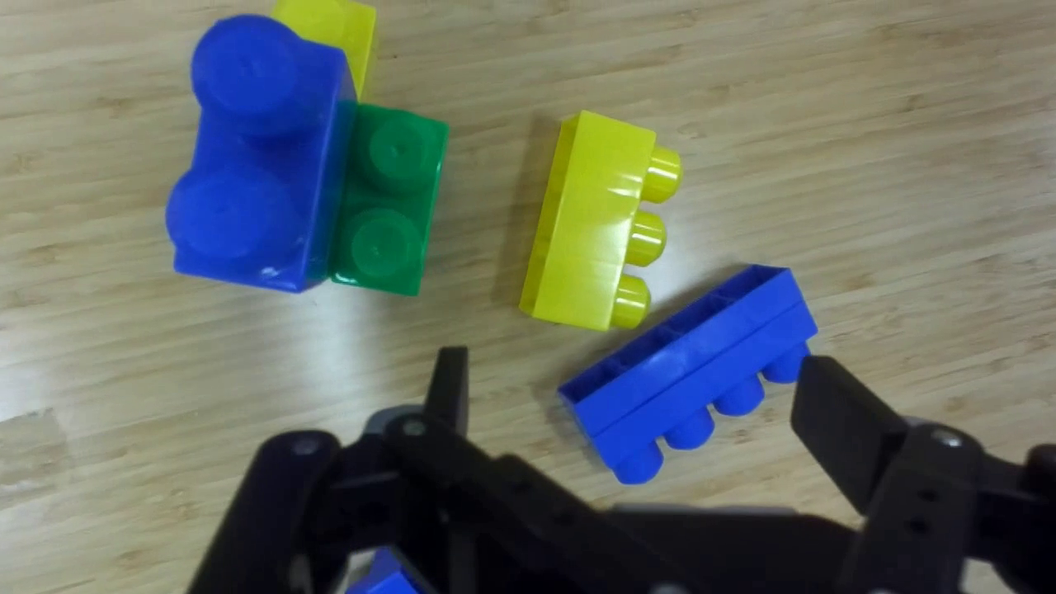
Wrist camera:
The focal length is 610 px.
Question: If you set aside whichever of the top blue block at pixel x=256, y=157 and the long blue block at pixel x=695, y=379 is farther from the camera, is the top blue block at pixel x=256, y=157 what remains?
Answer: yes

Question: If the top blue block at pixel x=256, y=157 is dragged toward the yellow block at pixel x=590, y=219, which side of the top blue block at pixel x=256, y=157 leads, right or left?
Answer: right

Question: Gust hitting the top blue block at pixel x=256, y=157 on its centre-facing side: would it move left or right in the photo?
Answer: left

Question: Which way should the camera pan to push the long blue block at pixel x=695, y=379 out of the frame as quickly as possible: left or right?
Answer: left

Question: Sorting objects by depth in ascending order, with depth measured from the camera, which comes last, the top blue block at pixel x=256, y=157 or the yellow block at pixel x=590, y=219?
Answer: the yellow block

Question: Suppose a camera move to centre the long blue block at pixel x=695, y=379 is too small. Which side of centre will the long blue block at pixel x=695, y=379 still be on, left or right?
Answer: right

